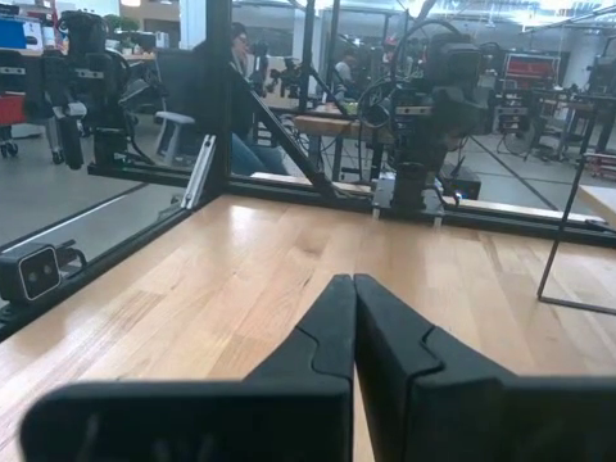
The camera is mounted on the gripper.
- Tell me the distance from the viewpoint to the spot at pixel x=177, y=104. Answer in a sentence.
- It's roughly 29.7 in from the lens.
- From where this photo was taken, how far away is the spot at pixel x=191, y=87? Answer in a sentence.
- It's 29.0 in away.
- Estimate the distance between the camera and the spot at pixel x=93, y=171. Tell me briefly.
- Depth: 32.8 in.
